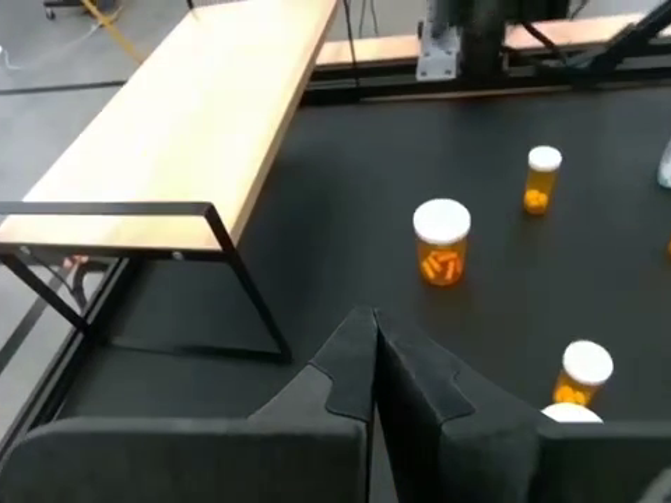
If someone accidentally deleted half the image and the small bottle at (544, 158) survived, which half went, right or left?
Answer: left
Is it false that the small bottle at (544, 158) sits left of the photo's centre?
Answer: yes
